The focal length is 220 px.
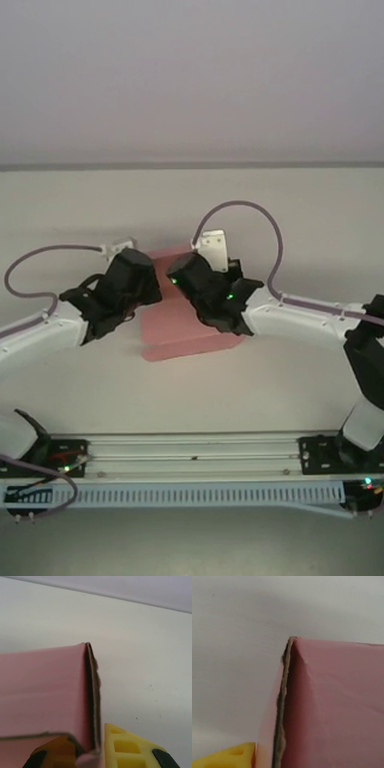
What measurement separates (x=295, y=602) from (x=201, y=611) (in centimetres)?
11.9

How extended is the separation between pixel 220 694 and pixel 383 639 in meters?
0.252

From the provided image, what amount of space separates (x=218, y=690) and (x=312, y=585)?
19.4 cm

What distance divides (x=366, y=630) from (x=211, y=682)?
23.2cm

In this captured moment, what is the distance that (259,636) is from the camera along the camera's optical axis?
0.236 metres

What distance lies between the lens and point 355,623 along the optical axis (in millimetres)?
315

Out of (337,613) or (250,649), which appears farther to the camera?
(337,613)

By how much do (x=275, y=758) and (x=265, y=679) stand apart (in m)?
0.152

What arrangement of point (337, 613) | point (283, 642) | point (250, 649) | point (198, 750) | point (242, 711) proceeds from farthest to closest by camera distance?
point (337, 613)
point (283, 642)
point (250, 649)
point (242, 711)
point (198, 750)

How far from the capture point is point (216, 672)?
20.2cm

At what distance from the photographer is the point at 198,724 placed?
7.11 inches

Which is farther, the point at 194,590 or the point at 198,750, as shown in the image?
the point at 194,590

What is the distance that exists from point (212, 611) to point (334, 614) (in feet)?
0.535

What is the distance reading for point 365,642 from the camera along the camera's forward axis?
0.311m

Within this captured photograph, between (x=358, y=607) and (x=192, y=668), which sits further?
(x=358, y=607)

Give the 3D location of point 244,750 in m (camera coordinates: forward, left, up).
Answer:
(0.080, 0.017, -0.030)

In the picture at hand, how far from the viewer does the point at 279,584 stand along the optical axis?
271 millimetres

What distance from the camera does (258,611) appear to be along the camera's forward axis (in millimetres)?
245

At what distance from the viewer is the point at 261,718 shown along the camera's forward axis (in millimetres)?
209

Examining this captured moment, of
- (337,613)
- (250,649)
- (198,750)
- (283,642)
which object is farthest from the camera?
(337,613)

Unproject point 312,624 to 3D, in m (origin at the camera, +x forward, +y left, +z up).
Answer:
(0.277, -0.030, 0.060)

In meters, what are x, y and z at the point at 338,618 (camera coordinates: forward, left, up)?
(0.301, -0.067, 0.073)

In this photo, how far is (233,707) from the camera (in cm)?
20.0
